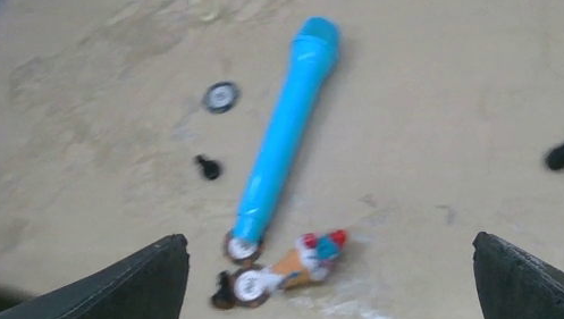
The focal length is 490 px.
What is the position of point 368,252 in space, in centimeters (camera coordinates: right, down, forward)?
(7.5, 8.0, 41.7)

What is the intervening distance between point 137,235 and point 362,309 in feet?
0.782

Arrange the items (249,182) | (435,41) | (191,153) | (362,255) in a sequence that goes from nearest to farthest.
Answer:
(362,255) < (249,182) < (435,41) < (191,153)

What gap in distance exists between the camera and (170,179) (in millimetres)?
520

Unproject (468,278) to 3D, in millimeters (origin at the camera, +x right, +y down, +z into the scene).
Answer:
(150, 96, 380)

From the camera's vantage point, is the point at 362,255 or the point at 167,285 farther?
the point at 362,255

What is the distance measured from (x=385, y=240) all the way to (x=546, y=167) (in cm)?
15.1

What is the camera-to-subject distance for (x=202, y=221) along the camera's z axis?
0.485 metres

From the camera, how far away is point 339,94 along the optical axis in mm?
500

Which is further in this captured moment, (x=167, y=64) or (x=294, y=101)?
(x=167, y=64)

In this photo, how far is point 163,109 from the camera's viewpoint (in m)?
0.567

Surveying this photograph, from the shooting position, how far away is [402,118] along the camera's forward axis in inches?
18.31

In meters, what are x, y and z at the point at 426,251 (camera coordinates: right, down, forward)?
(0.121, 0.077, 0.401)

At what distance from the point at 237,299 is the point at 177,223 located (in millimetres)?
106

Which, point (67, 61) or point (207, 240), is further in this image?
point (67, 61)

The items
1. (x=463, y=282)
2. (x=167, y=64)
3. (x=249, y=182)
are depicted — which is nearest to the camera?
(x=463, y=282)

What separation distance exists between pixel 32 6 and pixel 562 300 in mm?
795

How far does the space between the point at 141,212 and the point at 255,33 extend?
23.5cm

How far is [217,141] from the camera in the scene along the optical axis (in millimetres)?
523

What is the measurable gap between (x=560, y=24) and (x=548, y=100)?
0.088 meters

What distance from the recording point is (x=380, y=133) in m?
0.465

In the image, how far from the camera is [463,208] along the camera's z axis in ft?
1.335

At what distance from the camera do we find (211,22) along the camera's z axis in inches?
23.80
